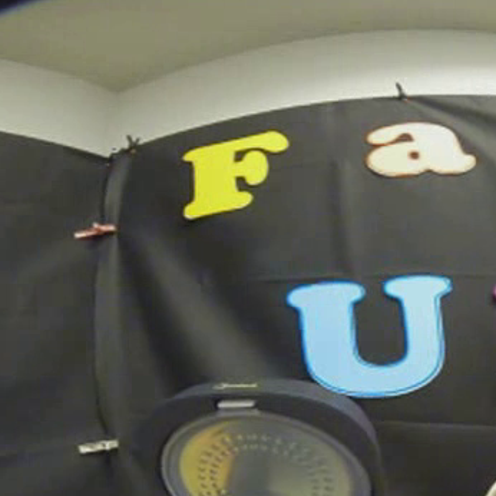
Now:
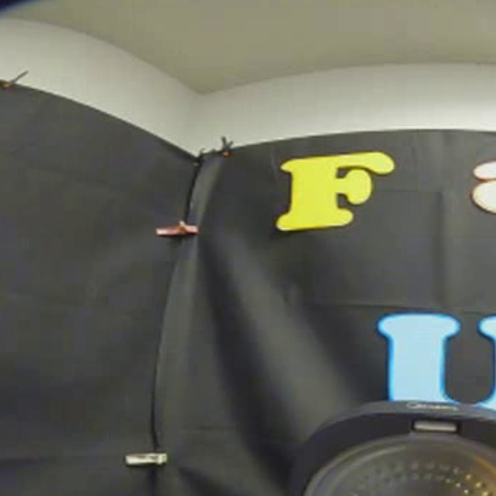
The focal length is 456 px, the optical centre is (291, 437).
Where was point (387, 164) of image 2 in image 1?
[281, 142]
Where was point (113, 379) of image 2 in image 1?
[56, 378]
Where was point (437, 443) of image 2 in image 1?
[246, 418]
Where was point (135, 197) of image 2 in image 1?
[47, 206]
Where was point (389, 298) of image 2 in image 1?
[296, 272]
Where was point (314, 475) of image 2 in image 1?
[161, 455]
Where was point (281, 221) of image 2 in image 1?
[187, 210]
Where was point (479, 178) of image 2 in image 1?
[373, 144]
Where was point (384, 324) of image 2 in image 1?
[293, 297]
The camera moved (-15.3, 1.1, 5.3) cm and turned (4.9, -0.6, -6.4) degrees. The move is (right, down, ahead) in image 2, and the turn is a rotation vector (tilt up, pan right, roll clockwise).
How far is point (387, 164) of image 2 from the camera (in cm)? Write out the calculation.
Match in image 1: (281, 142)
Lens distortion: too large to triangulate
Depth ≈ 90.5 cm
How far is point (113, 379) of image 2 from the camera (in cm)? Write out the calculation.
Match in image 1: (56, 378)
Lens distortion: too large to triangulate
Depth ≈ 103.3 cm
